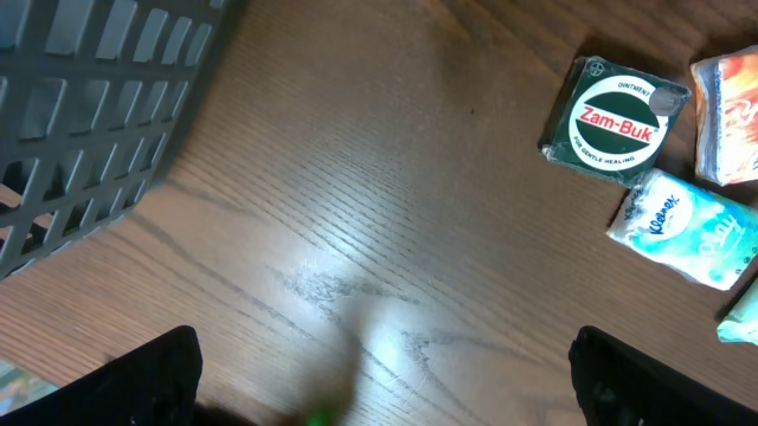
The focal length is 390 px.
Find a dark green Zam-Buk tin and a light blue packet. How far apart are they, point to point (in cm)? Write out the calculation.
Dark green Zam-Buk tin: at (620, 110), depth ≈ 22.6 cm
Light blue packet: at (685, 226), depth ≈ 23.3 cm
Offset in the image plane ≈ 8.2 cm
Depth offset = 23.3 − 22.6 = 0.7 cm
Distance = √(offset in the image plane² + depth offset²) = √(8.2² + 0.7²) = 8.2 cm
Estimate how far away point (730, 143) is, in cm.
21.8
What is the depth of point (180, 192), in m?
0.307
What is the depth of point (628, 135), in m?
0.228
